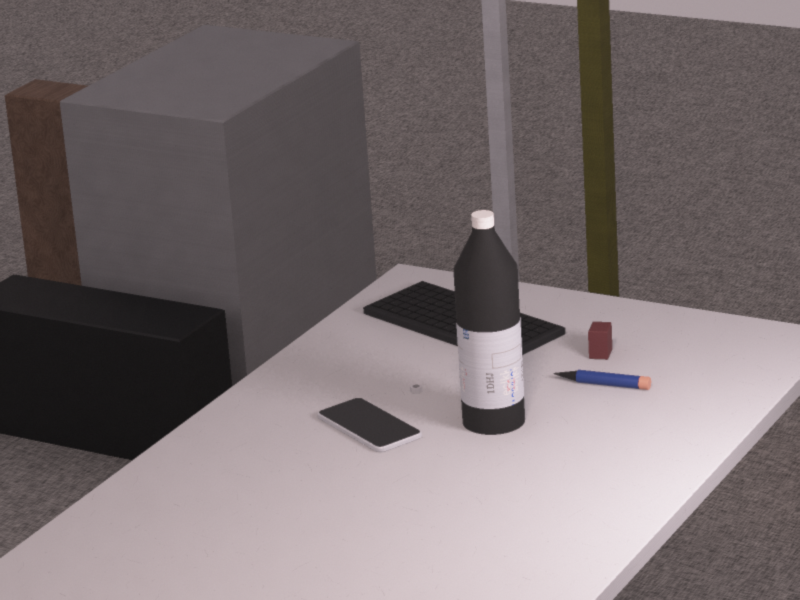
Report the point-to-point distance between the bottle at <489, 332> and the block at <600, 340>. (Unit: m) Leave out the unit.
0.31
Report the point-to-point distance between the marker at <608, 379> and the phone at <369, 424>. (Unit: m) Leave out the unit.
0.35
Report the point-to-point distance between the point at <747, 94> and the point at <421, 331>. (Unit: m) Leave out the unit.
3.98
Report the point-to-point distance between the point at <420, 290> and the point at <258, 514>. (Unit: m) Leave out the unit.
0.72
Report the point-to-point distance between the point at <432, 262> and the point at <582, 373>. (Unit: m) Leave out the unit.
2.97
